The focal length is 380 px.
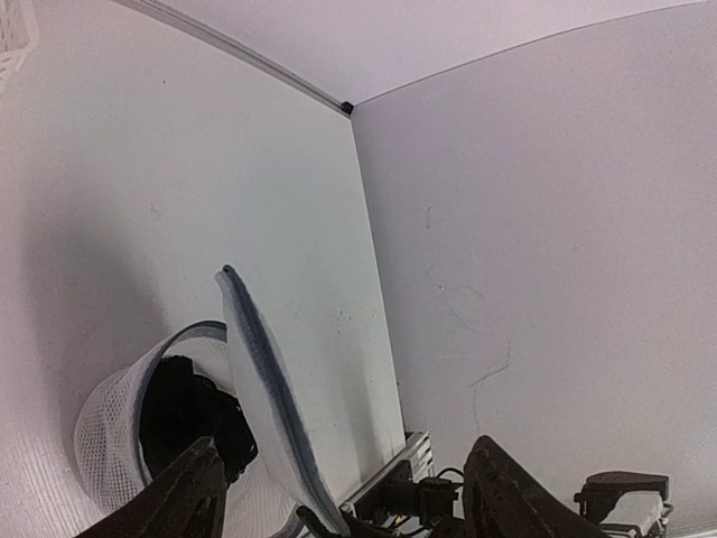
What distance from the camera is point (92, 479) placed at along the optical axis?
0.775 ft

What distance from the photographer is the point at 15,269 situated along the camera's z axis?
226mm

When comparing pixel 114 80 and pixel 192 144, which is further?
pixel 192 144

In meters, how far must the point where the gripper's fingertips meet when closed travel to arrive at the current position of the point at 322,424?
0.463

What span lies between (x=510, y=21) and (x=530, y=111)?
0.180 meters

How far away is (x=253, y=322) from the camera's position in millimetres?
137

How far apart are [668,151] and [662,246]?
0.574ft

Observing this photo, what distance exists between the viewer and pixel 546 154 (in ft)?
2.089

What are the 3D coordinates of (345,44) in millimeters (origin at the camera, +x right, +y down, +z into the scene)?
(-7, -393, 613)

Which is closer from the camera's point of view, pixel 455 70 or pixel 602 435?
pixel 602 435

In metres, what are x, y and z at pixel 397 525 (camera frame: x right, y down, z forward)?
(0.087, 0.475, 0.581)

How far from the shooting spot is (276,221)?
526mm

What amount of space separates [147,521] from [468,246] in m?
0.720

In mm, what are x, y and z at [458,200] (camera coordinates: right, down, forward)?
(215, -124, 727)

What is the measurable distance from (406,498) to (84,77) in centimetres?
73.2

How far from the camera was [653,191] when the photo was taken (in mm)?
530

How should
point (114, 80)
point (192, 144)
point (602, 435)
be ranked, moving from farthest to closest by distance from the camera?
1. point (602, 435)
2. point (192, 144)
3. point (114, 80)

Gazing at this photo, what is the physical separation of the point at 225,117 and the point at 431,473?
791mm

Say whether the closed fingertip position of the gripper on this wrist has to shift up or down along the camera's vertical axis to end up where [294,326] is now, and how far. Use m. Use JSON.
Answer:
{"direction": "down", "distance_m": 0.034}

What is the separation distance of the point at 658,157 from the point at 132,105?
81.8 centimetres

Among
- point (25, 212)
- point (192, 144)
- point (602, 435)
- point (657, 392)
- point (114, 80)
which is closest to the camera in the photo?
point (25, 212)

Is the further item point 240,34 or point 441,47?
point 441,47

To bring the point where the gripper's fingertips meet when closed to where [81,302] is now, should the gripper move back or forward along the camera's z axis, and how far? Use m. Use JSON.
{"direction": "forward", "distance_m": 0.182}

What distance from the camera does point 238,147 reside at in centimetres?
48.6

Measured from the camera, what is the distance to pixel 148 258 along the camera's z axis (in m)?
0.345

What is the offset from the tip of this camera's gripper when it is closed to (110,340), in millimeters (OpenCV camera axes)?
(-213, 16, 199)

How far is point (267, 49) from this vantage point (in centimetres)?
58.7
